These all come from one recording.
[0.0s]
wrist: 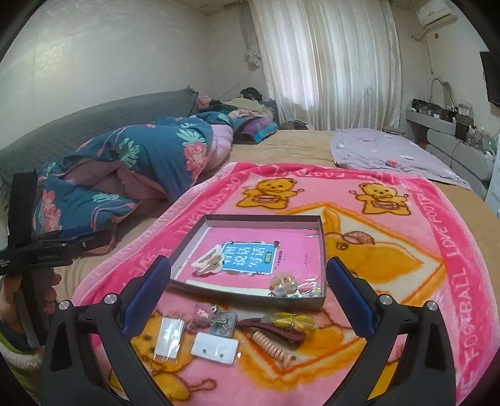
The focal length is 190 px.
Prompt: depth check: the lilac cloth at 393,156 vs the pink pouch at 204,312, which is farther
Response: The lilac cloth

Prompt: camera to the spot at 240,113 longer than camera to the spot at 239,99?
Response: No

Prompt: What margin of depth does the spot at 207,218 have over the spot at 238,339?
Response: 0.28 m

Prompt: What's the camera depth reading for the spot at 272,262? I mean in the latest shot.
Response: 0.37 m

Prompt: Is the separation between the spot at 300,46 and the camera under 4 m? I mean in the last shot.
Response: Yes

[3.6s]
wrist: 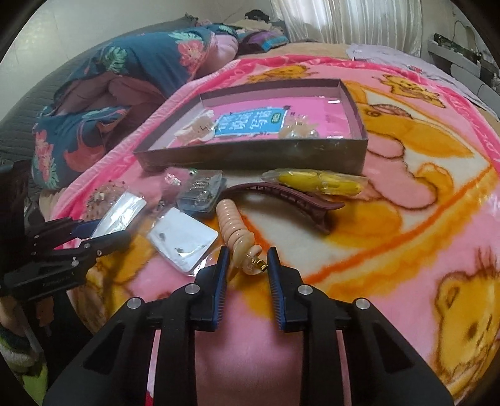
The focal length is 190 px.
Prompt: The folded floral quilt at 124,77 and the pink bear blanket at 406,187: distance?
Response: 0.73 m

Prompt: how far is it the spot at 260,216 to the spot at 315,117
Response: 0.19 m

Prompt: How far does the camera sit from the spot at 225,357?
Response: 0.09 m

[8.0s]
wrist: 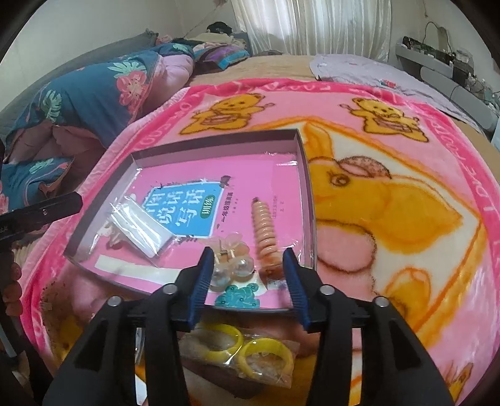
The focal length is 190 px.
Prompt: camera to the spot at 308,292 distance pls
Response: 0.08 m

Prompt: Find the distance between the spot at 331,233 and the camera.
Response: 0.18 m

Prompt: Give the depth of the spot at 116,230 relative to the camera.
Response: 0.19 m

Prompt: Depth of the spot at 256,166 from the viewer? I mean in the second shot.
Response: 0.20 m

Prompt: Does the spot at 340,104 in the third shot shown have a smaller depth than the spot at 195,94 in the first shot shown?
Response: Yes

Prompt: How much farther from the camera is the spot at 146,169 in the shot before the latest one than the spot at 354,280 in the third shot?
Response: 0.12 m

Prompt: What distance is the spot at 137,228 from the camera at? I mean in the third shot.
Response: 0.19 m

